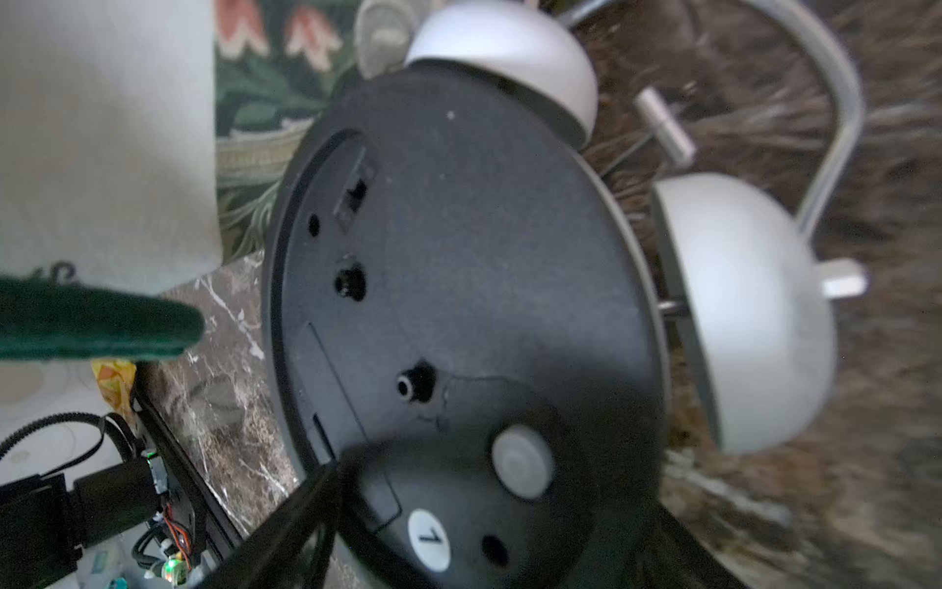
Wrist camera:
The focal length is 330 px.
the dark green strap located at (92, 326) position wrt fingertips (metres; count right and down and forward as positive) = [-0.083, -0.050, -0.002]
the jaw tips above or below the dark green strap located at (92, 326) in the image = below
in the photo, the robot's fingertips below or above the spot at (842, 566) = above
